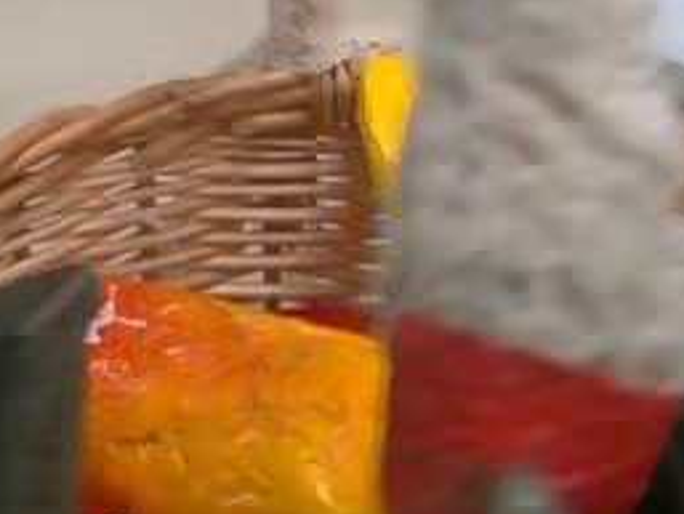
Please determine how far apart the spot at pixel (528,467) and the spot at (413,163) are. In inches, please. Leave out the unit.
0.8
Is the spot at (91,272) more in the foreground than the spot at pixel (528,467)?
no
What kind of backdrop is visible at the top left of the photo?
A plain, pale, off-white surface is visible there.
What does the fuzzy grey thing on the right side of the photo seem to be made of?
Fluffy fabric or plush
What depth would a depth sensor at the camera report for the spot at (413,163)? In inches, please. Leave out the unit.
2.7
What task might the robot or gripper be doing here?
It seems to be handling a shiny orange and yellow item near a container, perhaps to put it in or take it out.
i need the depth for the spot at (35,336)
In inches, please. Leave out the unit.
3.1
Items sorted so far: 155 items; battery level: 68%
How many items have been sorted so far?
155 items
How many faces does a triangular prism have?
Five faces
